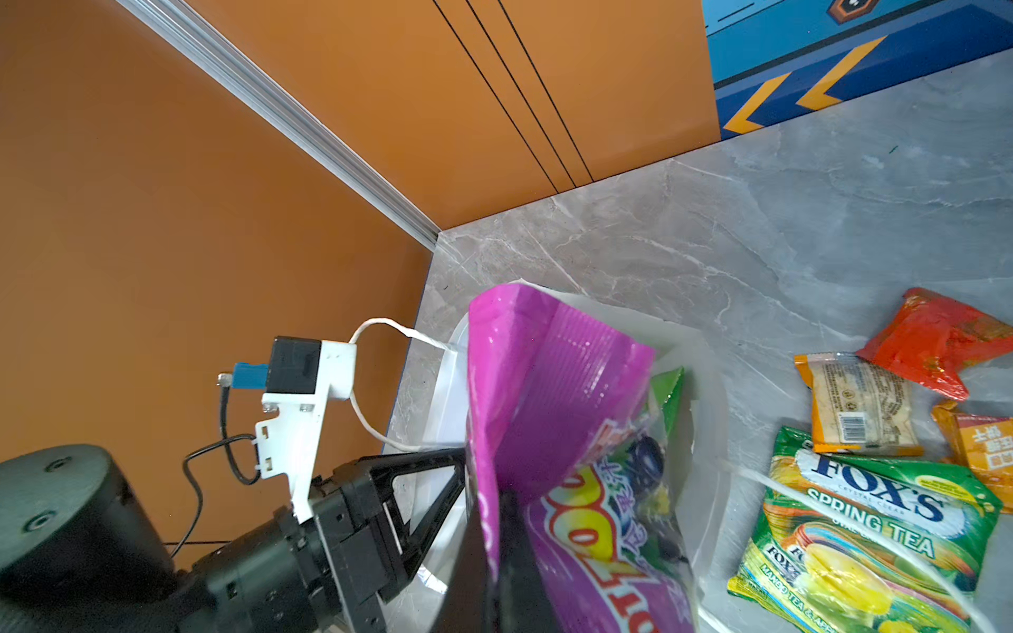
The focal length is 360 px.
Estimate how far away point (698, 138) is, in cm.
54.9
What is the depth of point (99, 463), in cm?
13.1
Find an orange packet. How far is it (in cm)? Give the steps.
Pixel: (856, 405)
Edge pixels: (858, 357), (858, 454)
Span in pixels = 454 - 357 = 97 px
Actual span ~ 8.6 cm
Depth = focal length * actual span / span in pixels = 360 * 8.6 / 97 = 31.9 cm
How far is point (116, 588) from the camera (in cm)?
12.4
